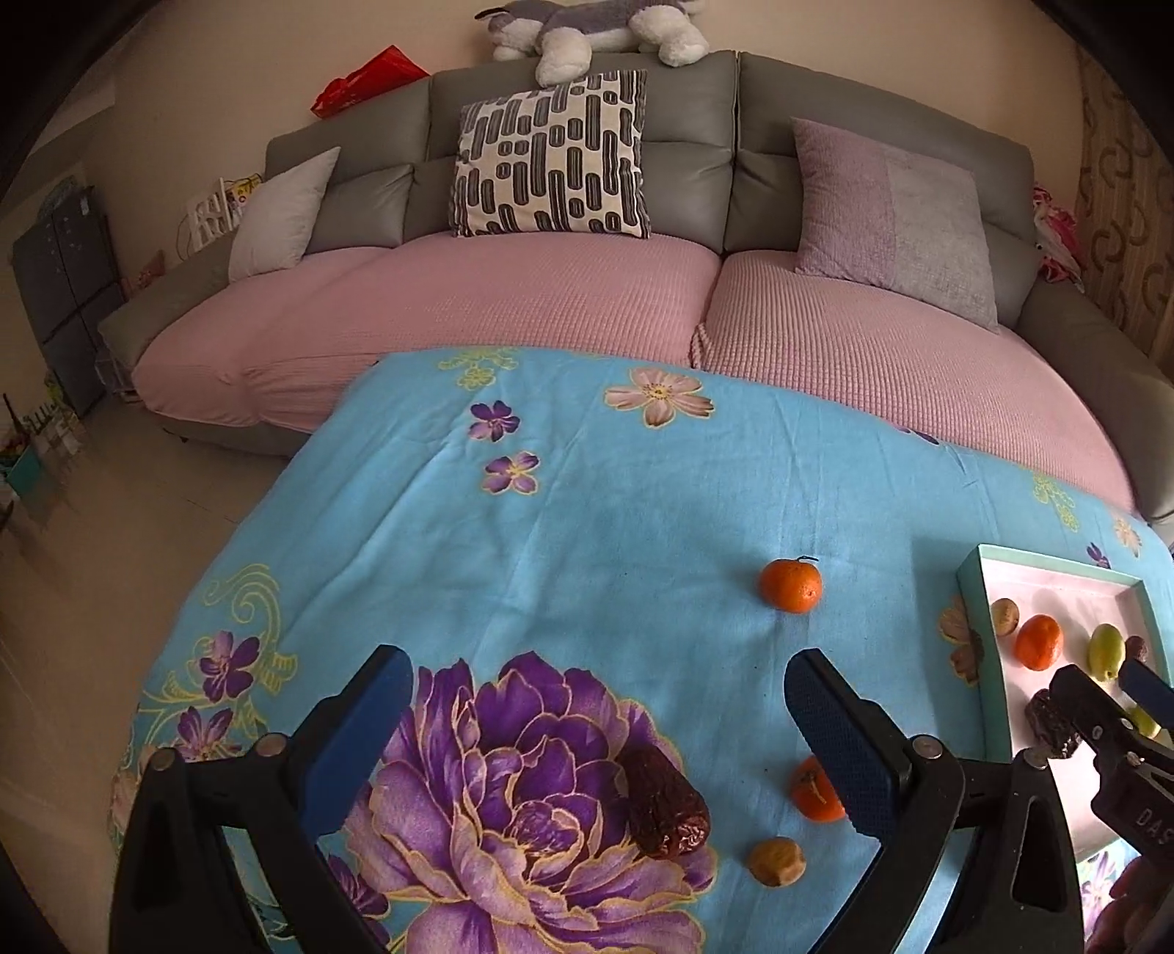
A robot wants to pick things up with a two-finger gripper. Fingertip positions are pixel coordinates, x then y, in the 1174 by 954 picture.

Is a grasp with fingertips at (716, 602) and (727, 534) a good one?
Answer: No

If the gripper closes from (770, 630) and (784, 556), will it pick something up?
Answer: Yes

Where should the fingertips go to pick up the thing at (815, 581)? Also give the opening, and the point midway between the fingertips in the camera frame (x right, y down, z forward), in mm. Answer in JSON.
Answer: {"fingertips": [[731, 594], [837, 587]], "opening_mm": 68, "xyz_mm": [109, 42, 236]}

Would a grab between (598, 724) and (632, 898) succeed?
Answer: No

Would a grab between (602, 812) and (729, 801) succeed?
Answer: Yes

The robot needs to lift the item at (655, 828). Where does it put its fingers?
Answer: [[604, 813], [720, 787]]

